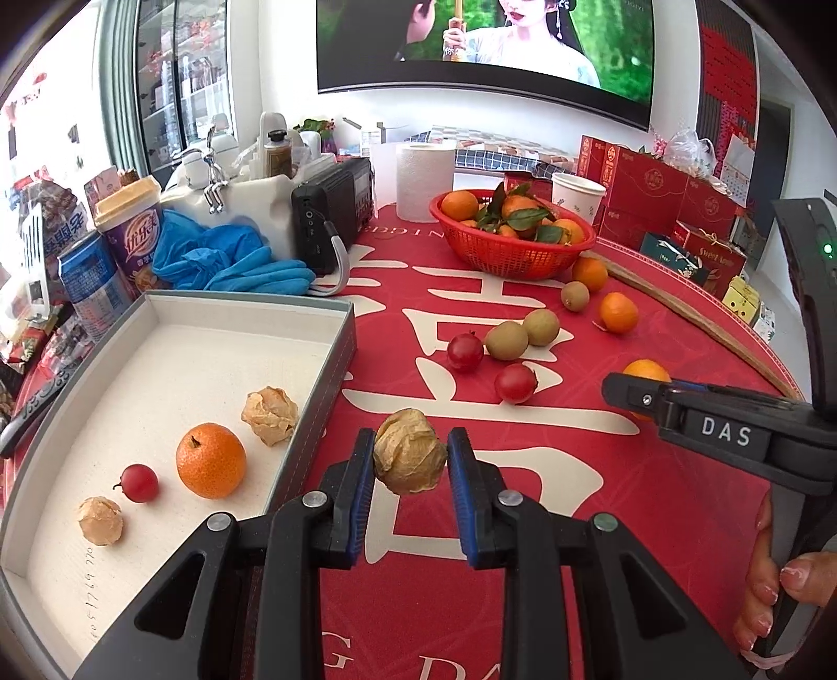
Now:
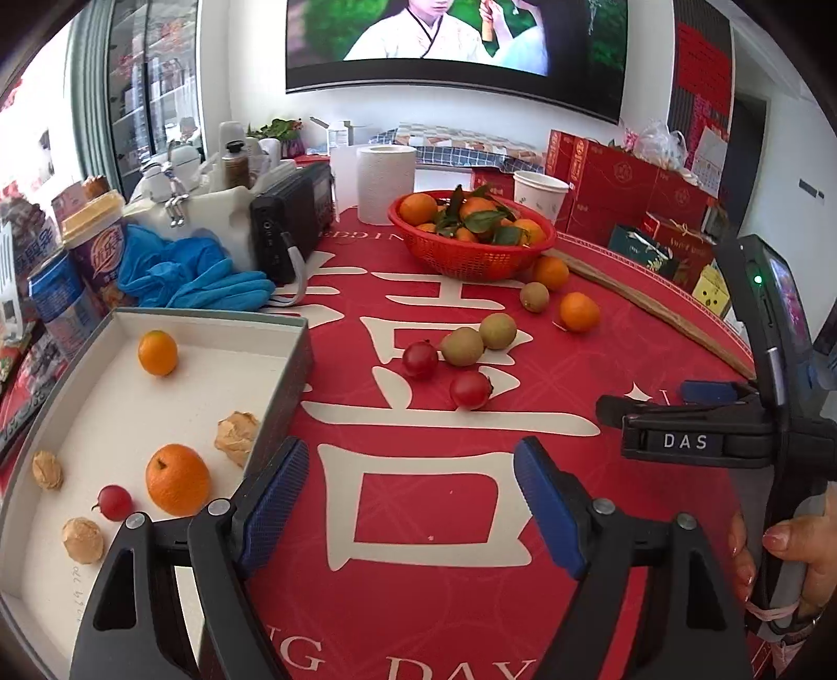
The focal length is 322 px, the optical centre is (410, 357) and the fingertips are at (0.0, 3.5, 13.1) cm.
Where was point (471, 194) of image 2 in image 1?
[512, 192]
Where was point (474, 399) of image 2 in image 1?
[519, 393]
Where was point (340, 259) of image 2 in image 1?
[380, 253]
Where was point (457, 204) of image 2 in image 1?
[499, 202]
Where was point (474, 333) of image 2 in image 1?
[519, 327]
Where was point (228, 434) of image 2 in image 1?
[256, 407]
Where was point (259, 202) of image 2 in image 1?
[301, 191]
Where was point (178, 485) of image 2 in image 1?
[212, 464]
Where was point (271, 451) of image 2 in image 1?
[314, 434]
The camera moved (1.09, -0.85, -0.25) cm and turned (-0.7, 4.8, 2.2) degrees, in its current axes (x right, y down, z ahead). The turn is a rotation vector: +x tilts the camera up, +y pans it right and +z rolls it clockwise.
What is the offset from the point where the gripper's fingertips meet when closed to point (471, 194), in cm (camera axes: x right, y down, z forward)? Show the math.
In image 1: (512, 192)
Lens distortion: too large to triangulate
Depth by eye ≈ 26.9 cm
Right of the camera ≈ 5.7 cm
Down from the camera ≈ -15.2 cm
Offset = (right, down, depth) - fingertips = (5.7, -15.2, 26.9) - (0.0, 3.5, 13.1) = (5.7, -18.7, 13.8) cm
If I closed now, would that point be between the fingertips? no
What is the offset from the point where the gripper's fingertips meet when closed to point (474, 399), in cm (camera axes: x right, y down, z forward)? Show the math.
In image 1: (519, 393)
Lens distortion: too large to triangulate
Depth by eye ≈ 18.0 cm
Right of the camera = (x - centre x) * depth / focal length = (474 - 410) * 18.0 / 322 = 3.6 cm
Down from the camera = (y - centre y) * depth / focal length = (399 - 357) * 18.0 / 322 = 2.3 cm
Offset = (right, down, depth) - fingertips = (3.6, 2.3, 18.0) - (0.0, 3.5, 13.1) = (3.6, -1.2, 4.9) cm
If I closed now, would that point be between the fingertips? no
